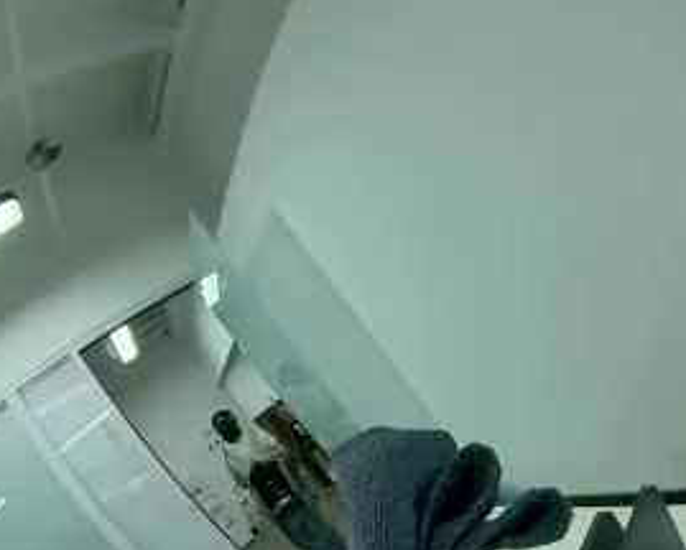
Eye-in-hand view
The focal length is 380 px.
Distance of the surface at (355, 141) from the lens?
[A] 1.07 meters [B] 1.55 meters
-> B
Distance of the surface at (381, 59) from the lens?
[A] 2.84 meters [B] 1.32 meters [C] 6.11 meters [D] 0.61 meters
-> B
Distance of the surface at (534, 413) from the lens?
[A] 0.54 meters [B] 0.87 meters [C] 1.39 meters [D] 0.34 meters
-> C
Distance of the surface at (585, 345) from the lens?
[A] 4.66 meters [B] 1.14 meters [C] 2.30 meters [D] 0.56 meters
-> B
